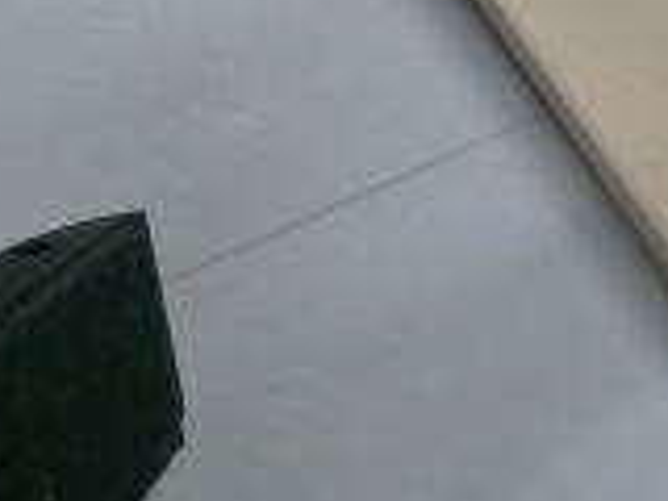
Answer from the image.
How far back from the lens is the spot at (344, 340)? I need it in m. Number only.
0.179
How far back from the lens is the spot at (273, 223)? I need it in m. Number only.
0.190
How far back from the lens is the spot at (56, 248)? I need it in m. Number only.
0.086
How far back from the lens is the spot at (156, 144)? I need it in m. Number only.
0.197
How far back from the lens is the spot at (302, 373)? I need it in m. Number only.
0.176
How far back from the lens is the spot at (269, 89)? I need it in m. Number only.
0.204
